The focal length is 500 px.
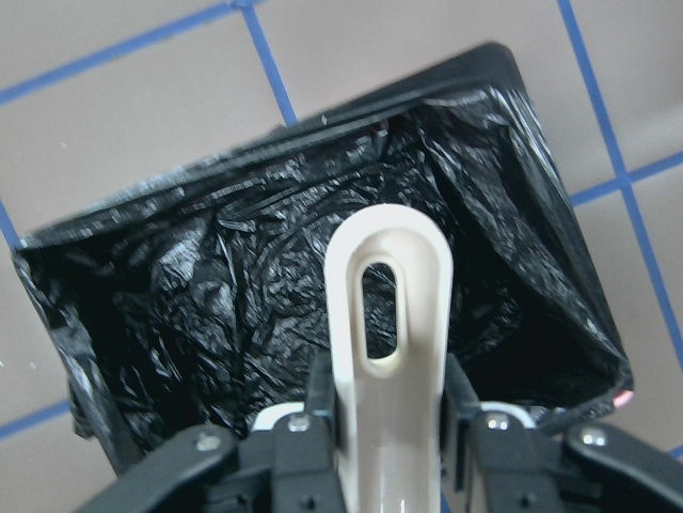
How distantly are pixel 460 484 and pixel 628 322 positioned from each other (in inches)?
14.47

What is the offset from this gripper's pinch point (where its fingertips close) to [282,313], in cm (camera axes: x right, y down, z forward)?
(-5.5, -0.1, 16.1)

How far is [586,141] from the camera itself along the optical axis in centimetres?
40.8

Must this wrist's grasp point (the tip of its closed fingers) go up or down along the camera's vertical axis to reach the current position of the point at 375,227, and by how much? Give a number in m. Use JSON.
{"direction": "up", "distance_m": 0.046}

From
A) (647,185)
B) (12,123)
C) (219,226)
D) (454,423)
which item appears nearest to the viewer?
(454,423)

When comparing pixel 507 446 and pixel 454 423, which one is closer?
pixel 507 446

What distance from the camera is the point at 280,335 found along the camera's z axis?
1.054 ft

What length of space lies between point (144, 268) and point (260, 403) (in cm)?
11.3

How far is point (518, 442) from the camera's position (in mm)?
101

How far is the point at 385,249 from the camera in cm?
14.2

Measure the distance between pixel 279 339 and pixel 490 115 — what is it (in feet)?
0.607

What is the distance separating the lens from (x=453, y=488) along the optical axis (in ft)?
0.435

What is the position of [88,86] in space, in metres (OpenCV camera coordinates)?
(-0.202, -0.130, 0.384)

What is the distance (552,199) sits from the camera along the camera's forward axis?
27.1 centimetres

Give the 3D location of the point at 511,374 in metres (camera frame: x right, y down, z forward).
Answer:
(0.102, 0.075, 0.315)

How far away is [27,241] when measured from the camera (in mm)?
256

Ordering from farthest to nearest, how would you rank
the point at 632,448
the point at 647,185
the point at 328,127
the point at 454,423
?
the point at 647,185, the point at 328,127, the point at 454,423, the point at 632,448

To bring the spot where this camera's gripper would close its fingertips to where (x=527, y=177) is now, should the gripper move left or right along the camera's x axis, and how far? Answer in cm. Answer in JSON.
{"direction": "right", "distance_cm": 8.6}

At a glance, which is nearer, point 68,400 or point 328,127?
point 328,127

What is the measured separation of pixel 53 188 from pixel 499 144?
334mm

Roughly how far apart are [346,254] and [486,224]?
0.595 ft

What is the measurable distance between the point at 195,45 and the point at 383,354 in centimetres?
27.4

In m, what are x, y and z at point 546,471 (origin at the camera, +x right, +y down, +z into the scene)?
(0.033, 0.036, 0.083)

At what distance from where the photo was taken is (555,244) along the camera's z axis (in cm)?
28.0

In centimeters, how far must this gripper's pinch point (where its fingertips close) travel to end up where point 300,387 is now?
17.6

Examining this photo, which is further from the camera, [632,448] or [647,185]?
[647,185]

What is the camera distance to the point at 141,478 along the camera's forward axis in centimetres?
9.1
